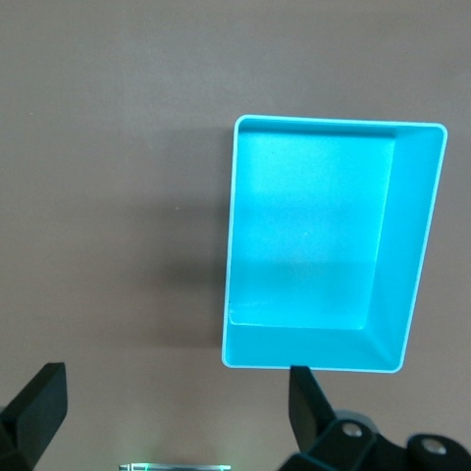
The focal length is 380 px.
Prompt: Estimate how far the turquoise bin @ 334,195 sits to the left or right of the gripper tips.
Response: Probably 19.7 cm right.

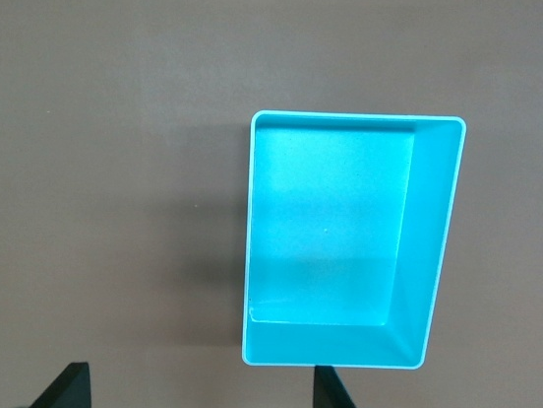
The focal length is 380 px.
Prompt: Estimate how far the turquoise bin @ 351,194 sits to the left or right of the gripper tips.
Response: Probably 18.7 cm right.

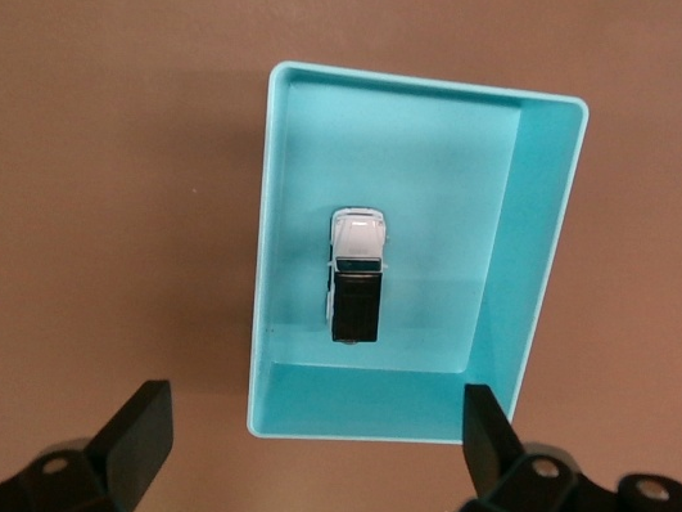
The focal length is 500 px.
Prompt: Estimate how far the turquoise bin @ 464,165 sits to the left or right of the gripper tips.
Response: Probably 12.0 cm right.

